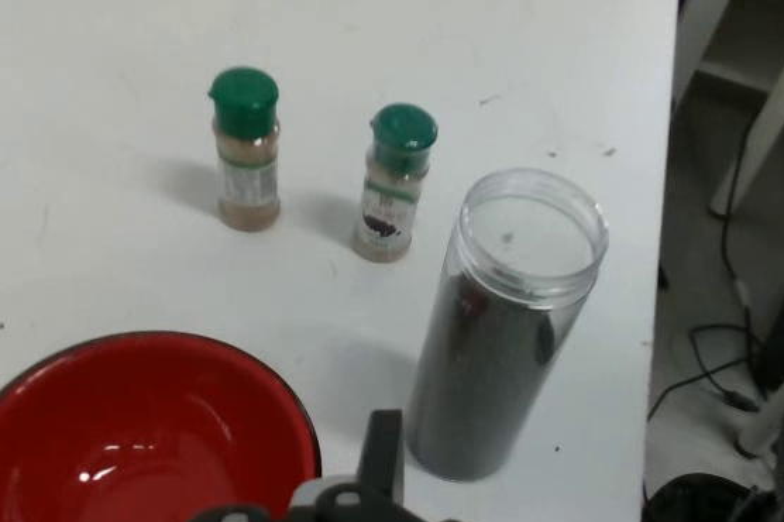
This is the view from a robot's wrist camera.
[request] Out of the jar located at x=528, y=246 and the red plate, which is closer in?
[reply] jar
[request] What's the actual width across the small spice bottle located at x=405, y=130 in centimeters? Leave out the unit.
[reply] 3
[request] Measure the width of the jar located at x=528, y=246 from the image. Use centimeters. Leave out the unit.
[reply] 6
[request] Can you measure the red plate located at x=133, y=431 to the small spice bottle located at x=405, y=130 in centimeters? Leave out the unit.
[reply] 22
